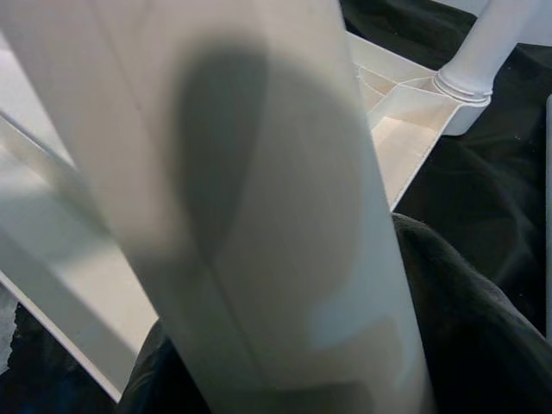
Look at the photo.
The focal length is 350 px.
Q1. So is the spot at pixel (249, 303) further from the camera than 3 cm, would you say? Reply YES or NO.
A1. YES.

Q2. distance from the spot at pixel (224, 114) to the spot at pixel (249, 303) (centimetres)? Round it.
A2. 3

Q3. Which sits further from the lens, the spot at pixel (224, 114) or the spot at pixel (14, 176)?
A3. spot at pixel (14, 176)

